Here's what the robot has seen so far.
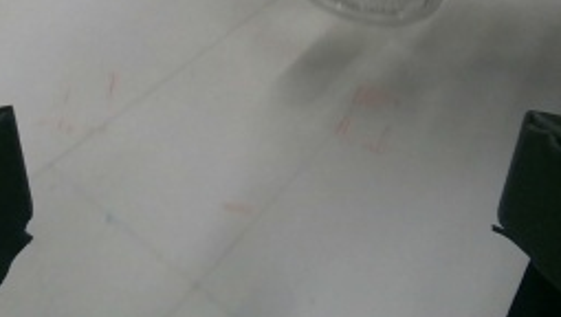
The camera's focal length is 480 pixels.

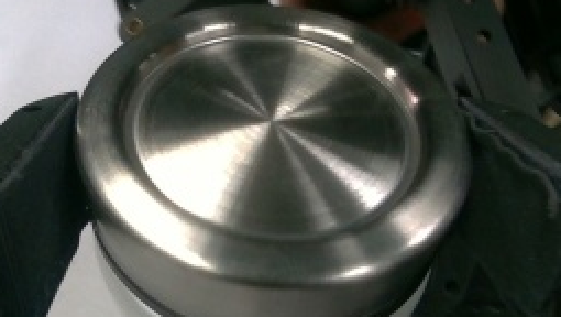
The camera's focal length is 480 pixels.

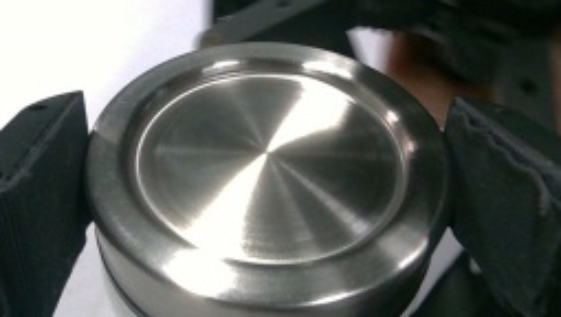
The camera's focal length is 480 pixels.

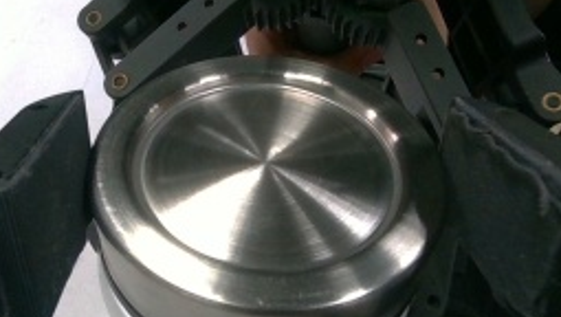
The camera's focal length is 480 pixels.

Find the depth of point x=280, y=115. Somewhere near 98 mm.
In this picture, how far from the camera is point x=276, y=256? 83 mm.
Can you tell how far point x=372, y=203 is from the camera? Around 88 mm.
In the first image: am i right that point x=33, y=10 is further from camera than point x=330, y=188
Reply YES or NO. YES
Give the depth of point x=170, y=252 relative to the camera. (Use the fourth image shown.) I'd estimate 84 mm.
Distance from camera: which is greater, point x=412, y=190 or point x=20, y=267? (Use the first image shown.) Point x=412, y=190 lies farther out.
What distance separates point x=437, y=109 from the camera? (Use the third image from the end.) About 95 mm.
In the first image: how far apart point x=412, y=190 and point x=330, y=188 It's about 41 mm.
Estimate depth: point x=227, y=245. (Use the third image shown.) 82 mm.
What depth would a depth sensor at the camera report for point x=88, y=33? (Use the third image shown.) Approximately 388 mm.
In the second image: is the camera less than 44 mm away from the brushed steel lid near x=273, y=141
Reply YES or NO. NO
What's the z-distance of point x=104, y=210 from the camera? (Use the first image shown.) I'd estimate 207 mm.
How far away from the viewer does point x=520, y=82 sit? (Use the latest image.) About 120 mm.
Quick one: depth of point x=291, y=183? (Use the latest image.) It's about 89 mm away.
